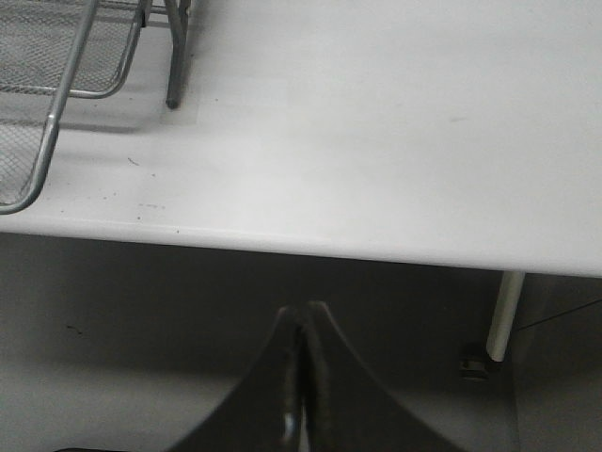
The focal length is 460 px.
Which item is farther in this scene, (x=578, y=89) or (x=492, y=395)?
(x=492, y=395)

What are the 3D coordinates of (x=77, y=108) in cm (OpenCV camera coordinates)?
(-18.5, -8.9, 39.3)

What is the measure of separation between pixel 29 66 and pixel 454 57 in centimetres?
37.2

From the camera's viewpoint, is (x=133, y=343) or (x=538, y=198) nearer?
(x=538, y=198)

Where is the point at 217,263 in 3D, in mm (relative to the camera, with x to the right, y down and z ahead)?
(-167, 100, 962)

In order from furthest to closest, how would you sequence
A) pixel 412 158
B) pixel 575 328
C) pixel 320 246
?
pixel 575 328, pixel 412 158, pixel 320 246

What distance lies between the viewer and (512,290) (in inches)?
33.36

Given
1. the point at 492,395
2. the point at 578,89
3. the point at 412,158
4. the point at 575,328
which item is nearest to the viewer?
the point at 412,158

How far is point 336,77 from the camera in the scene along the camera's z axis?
1.357 feet

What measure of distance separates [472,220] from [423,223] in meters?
0.04

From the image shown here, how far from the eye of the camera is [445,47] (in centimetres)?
43.0

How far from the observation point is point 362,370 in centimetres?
8.1

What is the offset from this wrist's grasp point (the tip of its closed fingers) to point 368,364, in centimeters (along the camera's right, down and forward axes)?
(14.4, 28.2, 86.0)

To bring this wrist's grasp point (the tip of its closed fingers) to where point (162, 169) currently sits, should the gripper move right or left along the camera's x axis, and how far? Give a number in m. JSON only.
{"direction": "left", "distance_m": 0.112}

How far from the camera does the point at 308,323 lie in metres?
0.10

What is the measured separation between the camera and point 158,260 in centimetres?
97.2

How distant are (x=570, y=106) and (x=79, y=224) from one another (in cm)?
42.0

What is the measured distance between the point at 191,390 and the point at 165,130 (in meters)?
0.74

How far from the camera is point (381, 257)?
357 mm

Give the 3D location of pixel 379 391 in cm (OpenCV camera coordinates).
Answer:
(1.3, 2.8, 7.4)

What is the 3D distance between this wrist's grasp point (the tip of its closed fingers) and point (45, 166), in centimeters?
20.9

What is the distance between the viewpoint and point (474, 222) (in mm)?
362

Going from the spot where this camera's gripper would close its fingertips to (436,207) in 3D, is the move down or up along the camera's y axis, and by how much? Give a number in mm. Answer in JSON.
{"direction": "up", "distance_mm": 38}

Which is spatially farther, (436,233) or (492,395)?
(492,395)

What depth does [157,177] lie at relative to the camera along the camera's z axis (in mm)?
370

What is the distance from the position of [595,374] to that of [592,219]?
0.37 m

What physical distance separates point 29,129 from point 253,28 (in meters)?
0.21
